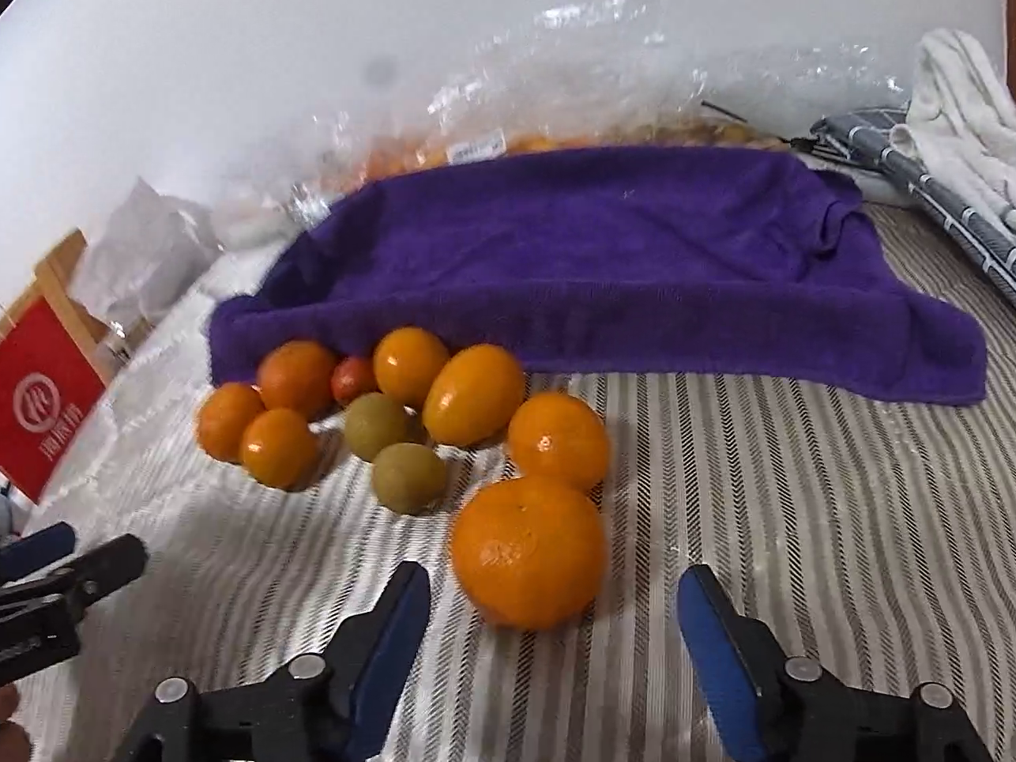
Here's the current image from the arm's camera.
How wide does the round orange citrus fruit near (527, 542) measure? Answer in m. A rough figure will do.

0.04

The purple towel vs the round orange citrus fruit near (527, 542), which is nearer the lens?

round orange citrus fruit

